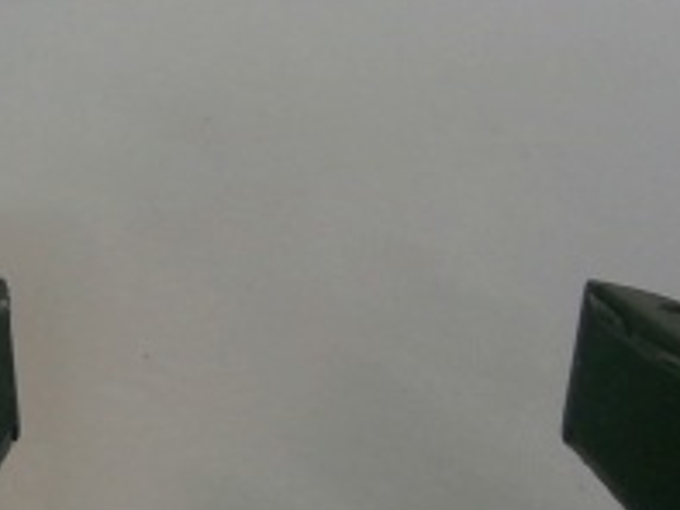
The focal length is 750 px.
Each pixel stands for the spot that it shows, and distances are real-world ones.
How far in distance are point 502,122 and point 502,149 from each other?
0.40 inches

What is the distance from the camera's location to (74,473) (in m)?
0.16

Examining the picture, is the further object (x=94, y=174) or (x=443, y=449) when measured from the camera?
(x=94, y=174)

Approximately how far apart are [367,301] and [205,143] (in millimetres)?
67

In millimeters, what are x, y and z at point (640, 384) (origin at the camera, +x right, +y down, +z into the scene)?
(32, 14, 87)

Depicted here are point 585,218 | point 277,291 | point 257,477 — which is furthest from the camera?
point 585,218

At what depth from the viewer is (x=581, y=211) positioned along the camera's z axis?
8.47 inches

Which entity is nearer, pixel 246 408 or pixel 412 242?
pixel 246 408

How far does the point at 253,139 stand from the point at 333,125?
0.02 m

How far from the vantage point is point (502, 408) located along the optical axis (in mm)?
183

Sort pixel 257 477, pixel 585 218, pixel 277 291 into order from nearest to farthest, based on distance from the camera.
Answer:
pixel 257 477, pixel 277 291, pixel 585 218

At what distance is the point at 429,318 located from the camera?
0.634ft

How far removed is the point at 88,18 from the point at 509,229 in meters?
0.15

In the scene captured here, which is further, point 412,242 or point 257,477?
point 412,242

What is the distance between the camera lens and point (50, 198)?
0.20m

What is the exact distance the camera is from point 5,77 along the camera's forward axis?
0.22 m

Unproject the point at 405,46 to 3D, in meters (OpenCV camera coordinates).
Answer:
(0.019, -0.065, 0.243)

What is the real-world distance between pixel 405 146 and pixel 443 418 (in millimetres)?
81

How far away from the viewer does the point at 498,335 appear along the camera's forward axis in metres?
0.19

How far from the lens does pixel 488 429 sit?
18.0 cm

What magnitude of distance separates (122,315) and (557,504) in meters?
0.11

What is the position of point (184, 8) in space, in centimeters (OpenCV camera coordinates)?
(-5.1, -8.1, 24.4)

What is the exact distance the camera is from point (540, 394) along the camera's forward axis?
18.6cm
